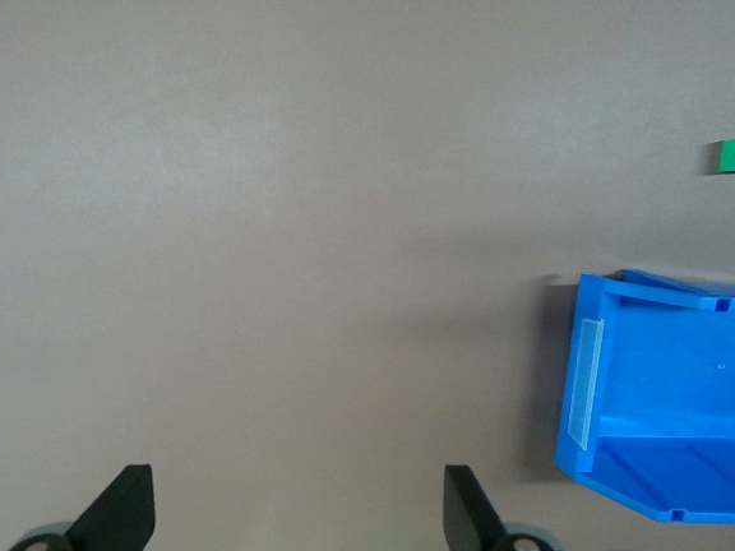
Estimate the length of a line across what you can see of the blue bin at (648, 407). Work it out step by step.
Actual size ≈ 26.5 cm
Edge pixels: (645, 273), (645, 514)
Apparent size = 514 − 273 = 241 px
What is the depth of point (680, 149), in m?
0.56
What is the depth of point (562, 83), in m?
0.55
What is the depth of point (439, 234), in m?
0.59
